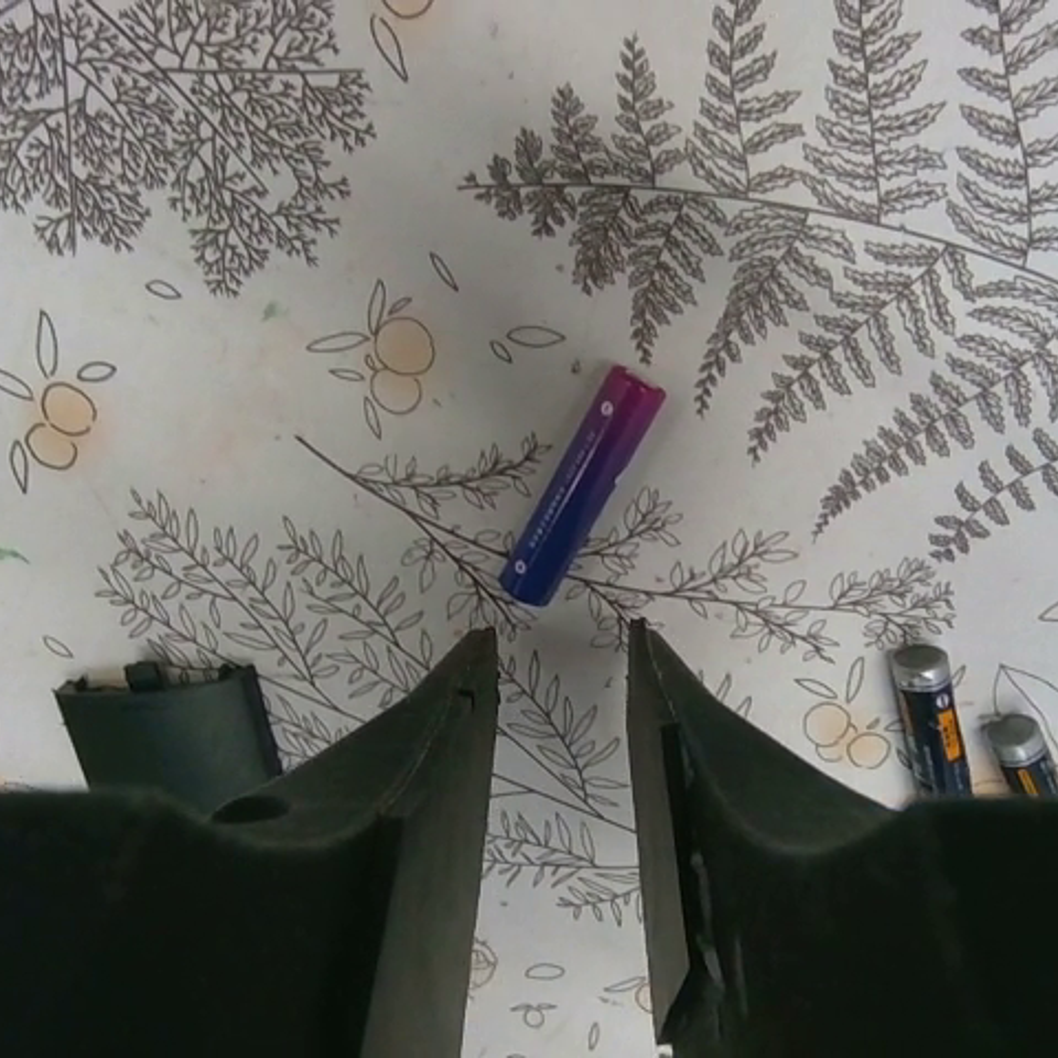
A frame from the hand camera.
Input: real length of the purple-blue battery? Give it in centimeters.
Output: About 4.4 cm.
